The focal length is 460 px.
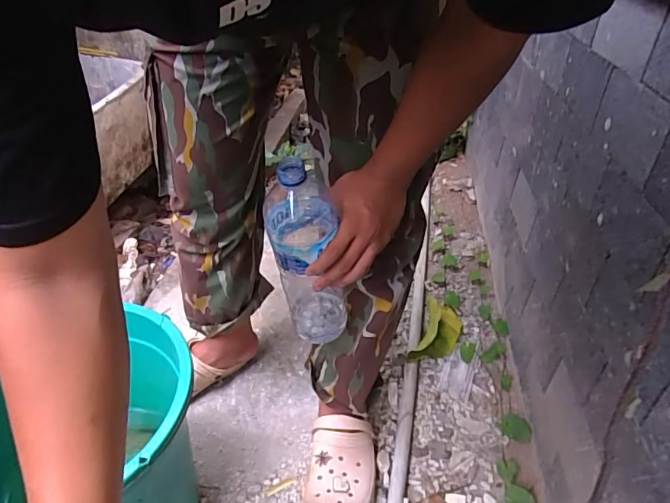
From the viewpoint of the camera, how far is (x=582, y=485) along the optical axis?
26.07 inches

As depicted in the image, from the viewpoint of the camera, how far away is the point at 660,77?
57.1 cm

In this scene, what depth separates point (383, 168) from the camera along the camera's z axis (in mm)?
536

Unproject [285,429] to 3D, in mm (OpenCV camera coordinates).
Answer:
(-97, 345, 883)

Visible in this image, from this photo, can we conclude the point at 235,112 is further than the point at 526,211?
No

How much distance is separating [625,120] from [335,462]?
65.5 centimetres

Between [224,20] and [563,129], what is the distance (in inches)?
29.28

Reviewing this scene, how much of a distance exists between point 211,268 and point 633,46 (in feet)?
2.298

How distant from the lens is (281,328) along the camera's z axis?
1.111 meters

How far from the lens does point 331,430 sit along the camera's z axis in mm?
780

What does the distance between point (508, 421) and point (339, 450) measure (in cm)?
34.5

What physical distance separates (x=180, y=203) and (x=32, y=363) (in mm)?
432

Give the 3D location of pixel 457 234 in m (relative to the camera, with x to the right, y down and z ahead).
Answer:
(0.357, -0.050, 1.369)

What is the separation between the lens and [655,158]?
564 mm

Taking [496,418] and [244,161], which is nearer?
[244,161]

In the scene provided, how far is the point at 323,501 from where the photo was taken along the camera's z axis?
69.7cm

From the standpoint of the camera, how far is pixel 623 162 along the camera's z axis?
0.636 metres

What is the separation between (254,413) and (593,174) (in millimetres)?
735

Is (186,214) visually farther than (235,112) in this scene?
Yes

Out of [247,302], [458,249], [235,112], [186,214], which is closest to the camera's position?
[235,112]

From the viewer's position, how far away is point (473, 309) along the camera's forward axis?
1135 millimetres

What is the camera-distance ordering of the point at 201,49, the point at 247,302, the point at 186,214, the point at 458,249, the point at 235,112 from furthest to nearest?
1. the point at 458,249
2. the point at 247,302
3. the point at 186,214
4. the point at 235,112
5. the point at 201,49

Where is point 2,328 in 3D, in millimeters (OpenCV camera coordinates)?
(-231, 53, 304)
